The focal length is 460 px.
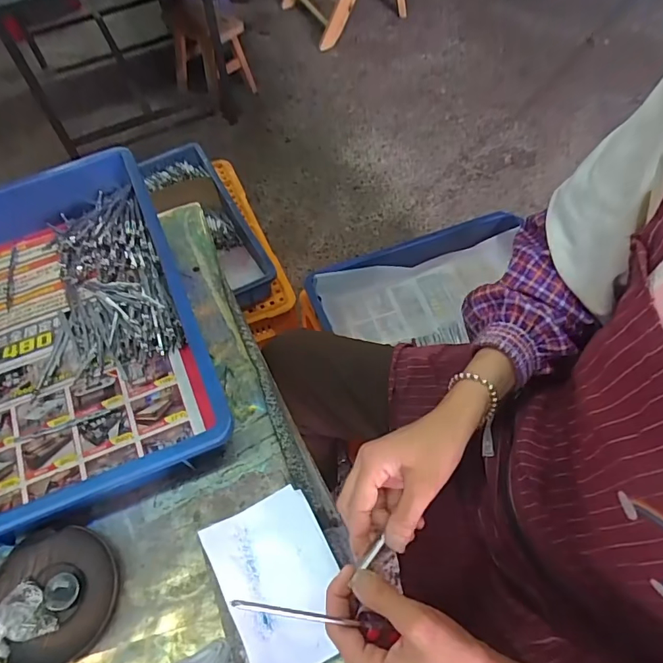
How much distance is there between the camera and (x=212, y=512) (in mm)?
394

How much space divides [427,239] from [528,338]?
0.510 m

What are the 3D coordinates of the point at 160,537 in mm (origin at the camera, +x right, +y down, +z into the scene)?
(-165, 199, 419)

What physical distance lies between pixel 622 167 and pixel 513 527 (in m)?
0.318

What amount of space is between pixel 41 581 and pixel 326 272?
1.978 feet

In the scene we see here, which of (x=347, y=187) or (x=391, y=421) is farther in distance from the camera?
(x=347, y=187)

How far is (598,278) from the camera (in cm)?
36.2

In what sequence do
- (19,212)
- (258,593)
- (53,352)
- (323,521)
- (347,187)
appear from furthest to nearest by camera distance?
(347,187), (19,212), (53,352), (323,521), (258,593)

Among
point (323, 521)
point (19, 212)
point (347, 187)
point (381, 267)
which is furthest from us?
point (347, 187)

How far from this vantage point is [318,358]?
0.555 metres

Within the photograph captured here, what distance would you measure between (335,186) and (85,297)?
2.945 ft

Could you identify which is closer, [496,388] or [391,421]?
[496,388]

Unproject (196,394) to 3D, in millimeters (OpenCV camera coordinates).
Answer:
(-149, 72, 495)

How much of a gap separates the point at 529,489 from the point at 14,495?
19.46 inches

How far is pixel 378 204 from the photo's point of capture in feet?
4.330

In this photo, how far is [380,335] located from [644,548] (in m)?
0.578

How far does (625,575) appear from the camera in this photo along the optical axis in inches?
11.54

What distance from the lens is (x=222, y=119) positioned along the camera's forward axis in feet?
4.619

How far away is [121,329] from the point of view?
1.688ft

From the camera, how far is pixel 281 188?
132.5cm

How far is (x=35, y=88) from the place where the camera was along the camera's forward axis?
114.9 centimetres

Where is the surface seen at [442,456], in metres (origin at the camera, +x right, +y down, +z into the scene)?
(0.082, 0.095, 0.342)

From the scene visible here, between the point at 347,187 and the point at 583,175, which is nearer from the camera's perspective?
the point at 583,175
